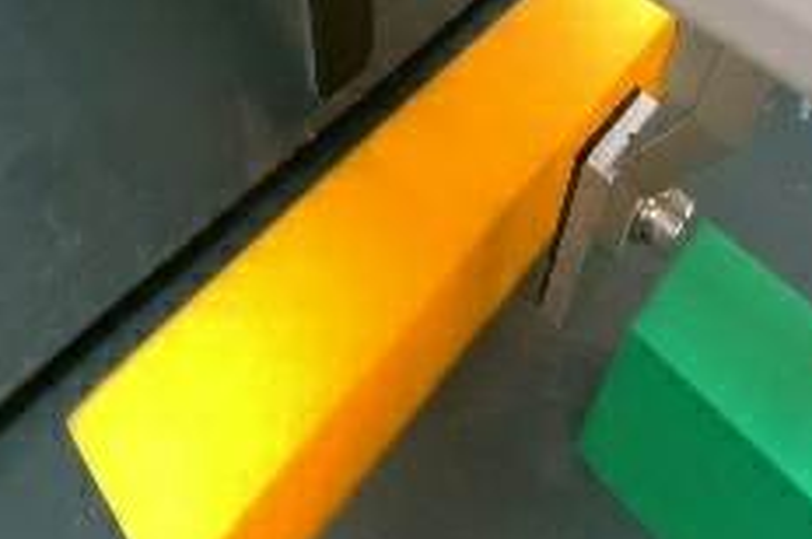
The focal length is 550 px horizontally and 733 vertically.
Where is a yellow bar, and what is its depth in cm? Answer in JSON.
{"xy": [225, 446], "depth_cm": 10.3}
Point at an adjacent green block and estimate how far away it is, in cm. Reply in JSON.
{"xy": [729, 418], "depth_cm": 9.7}
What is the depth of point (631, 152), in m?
0.102
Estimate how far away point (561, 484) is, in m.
0.138
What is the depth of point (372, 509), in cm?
13.5
